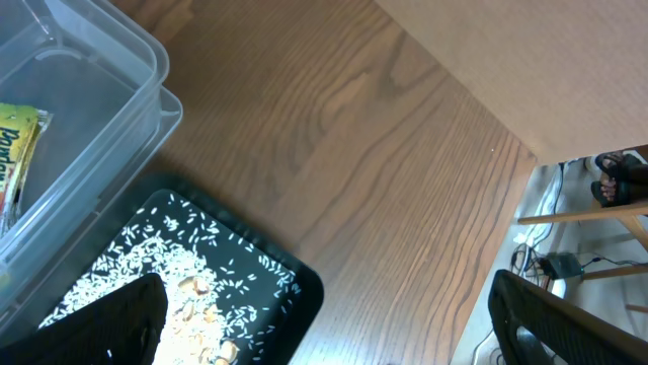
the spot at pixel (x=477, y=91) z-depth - 44.4 centimetres
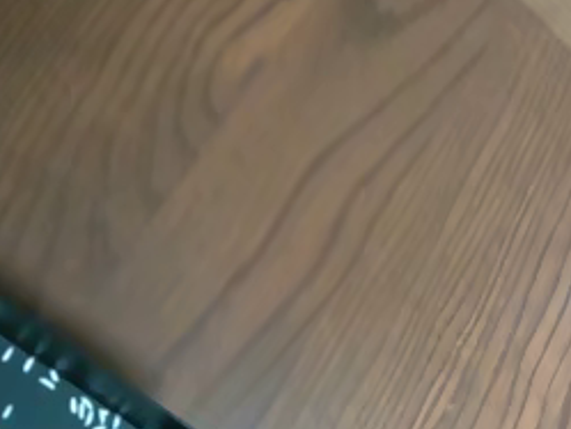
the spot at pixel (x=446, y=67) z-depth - 43.1 centimetres
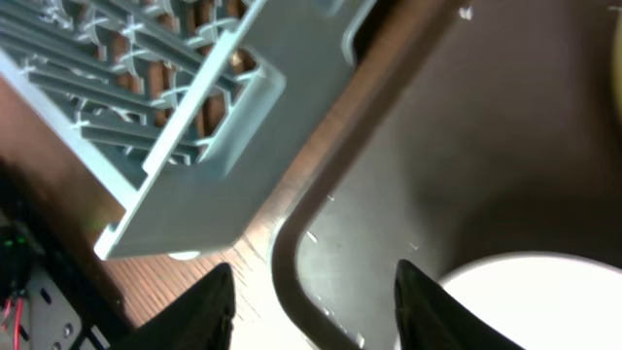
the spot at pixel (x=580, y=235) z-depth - 15.6 centimetres
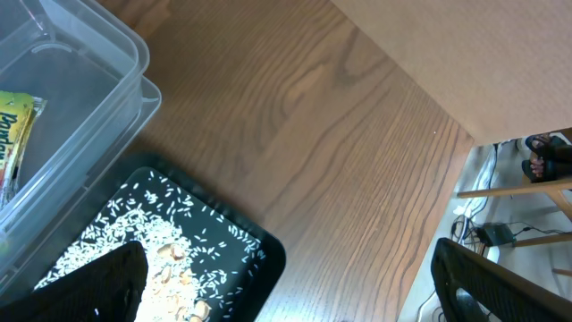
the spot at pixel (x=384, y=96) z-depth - 42.5 centimetres
